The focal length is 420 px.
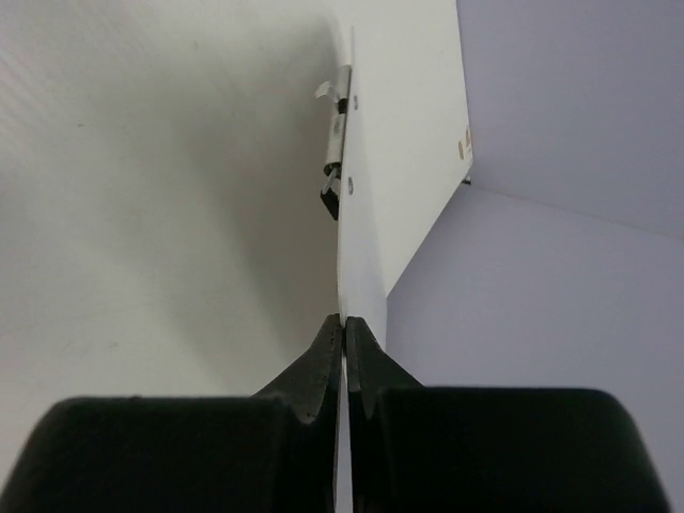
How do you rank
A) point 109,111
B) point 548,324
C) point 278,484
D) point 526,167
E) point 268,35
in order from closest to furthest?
1. point 278,484
2. point 109,111
3. point 268,35
4. point 548,324
5. point 526,167

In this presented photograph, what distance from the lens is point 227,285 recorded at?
281 mm

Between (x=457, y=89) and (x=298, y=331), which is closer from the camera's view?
(x=298, y=331)

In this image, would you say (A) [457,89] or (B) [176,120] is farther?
(A) [457,89]

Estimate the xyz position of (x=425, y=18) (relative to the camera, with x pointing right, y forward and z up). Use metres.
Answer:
(0.068, 0.361, 0.209)

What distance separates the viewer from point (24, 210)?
0.576ft

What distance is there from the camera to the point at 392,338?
509 mm

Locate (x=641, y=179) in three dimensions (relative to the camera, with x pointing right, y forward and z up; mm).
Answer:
(311, 439, 85)

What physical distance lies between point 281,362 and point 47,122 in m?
0.25

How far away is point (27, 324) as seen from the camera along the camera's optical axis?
0.628 ft

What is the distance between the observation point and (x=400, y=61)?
35.2cm

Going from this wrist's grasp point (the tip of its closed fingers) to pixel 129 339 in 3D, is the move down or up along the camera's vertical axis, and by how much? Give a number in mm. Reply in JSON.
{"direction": "down", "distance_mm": 22}

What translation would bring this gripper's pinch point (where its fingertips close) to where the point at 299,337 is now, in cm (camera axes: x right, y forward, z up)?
(-4.0, 22.1, -4.5)

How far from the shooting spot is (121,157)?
200 millimetres

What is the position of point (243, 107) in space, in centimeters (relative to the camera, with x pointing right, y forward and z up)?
(-6.1, 24.6, 8.9)

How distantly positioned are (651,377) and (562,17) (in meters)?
0.35

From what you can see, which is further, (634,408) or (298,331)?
(634,408)

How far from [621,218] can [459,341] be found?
0.802ft

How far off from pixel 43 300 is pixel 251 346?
0.15m

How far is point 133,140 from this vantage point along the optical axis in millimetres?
202

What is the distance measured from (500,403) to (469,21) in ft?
1.49

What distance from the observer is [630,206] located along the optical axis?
47.6 centimetres

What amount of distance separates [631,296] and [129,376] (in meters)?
0.49

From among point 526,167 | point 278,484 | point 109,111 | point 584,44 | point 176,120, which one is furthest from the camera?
point 526,167

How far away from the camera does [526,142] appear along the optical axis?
0.49 meters

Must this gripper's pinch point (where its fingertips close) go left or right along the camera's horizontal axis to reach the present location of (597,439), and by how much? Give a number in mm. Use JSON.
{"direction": "right", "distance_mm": 21}

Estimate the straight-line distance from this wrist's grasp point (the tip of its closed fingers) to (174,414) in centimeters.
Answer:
11.6
